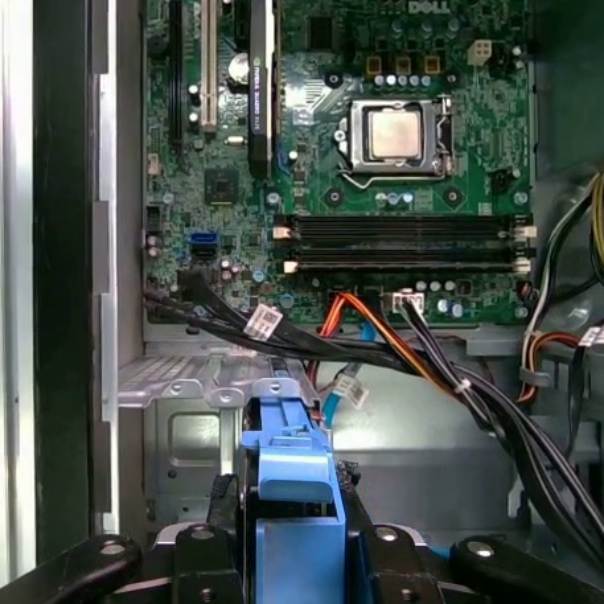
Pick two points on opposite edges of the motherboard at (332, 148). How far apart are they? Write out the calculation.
Real span ≈ 24.5 cm
Opposite edges: (146, 148), (531, 148)
Apparent span = 531 − 146 = 385 px
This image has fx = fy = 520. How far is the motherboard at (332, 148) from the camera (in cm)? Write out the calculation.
Depth = focal length × real span ÷ apparent span = 520 × 24.5 ÷ 385 = 33.1 cm
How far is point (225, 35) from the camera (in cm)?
32.7
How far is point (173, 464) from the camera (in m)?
0.344
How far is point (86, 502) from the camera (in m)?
0.174
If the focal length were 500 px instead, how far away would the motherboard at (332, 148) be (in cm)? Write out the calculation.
Depth = focal length × real span ÷ apparent span = 500 × 24.5 ÷ 385 = 31.8 cm
